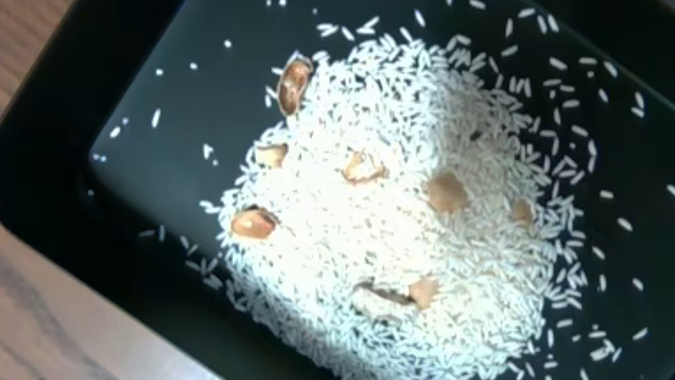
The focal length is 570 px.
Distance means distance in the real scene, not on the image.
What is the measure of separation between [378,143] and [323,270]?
0.055m

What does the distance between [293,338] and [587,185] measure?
0.443 feet

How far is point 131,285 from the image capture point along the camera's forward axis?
0.719ft

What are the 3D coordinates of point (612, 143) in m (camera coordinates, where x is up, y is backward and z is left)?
(0.019, -0.219, -0.109)

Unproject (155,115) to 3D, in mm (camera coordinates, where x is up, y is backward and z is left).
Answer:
(29, -241, 72)

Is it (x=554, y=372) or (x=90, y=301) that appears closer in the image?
(x=554, y=372)

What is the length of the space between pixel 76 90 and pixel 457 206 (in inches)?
5.85

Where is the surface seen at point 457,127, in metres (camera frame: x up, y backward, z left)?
(0.025, -0.225, -0.048)

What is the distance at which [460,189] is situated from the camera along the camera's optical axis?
22.5 cm

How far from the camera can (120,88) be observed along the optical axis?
0.788ft

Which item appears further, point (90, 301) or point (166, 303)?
point (90, 301)

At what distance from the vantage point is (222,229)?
0.239 meters

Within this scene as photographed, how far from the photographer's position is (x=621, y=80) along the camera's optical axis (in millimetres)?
218

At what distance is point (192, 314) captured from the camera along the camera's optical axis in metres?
0.225

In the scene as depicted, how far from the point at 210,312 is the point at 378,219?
0.077 meters

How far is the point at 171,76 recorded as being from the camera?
24.0 cm

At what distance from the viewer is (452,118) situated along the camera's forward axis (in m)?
0.225

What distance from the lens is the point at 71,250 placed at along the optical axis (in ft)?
0.718

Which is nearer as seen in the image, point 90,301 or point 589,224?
point 589,224

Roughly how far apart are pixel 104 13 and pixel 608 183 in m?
0.198

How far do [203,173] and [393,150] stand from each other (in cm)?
7.7
